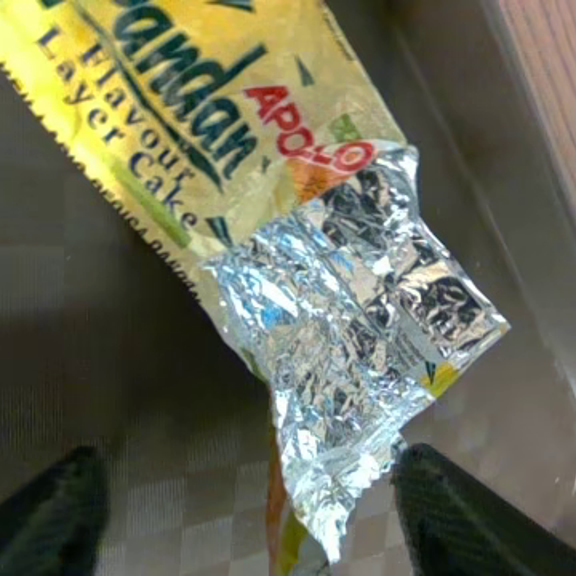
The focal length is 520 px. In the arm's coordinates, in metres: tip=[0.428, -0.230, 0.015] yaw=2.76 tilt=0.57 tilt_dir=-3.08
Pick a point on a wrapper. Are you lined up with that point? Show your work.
Wrapper: at (205, 101)
Where the gripper would land: (195, 425)
Offset right in the image ≈ -0.003 m
Offset up in the image ≈ 0.066 m
Image right, in the arm's axes = (cos(yaw), sin(yaw)) = (cos(2.76), sin(2.76)) = (-0.928, 0.372)
Image up, in the arm's axes = (-sin(yaw), cos(yaw)) = (-0.372, -0.928)
Move = offset right × image right + offset up × image up = -0.003 × (-0.928, 0.372) + 0.066 × (-0.372, -0.928) = (-0.022, -0.062) m
Goal = tip + move = (0.428, -0.230) + (-0.022, -0.062) = (0.406, -0.292) m
Distance to move = √((-0.022)² + (-0.062)²) = 0.066 m
Lined up (within 0.02 m)? 0.066 ≥ 0.02, so no
